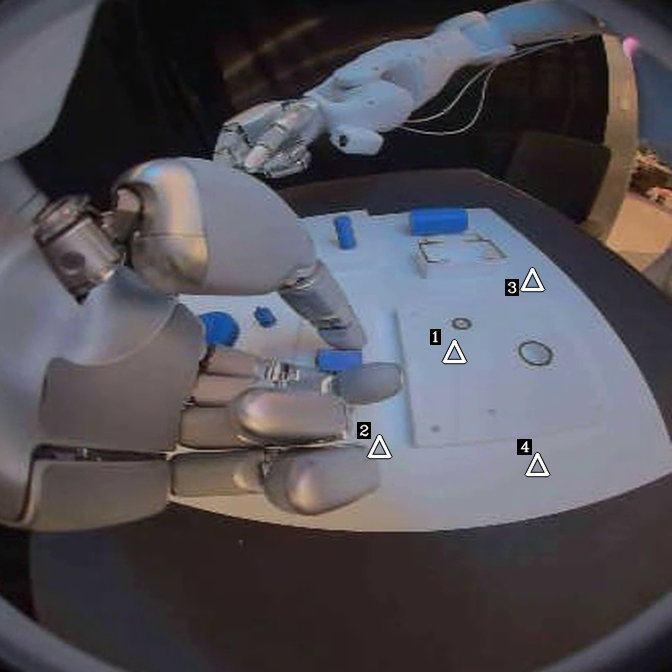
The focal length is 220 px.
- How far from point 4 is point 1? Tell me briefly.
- roughly 9.0 centimeters
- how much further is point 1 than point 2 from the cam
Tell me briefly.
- Around 2.5 centimeters deeper.
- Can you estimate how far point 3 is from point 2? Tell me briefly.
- Just about 19.8 centimeters.
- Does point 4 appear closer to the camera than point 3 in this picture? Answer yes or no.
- yes
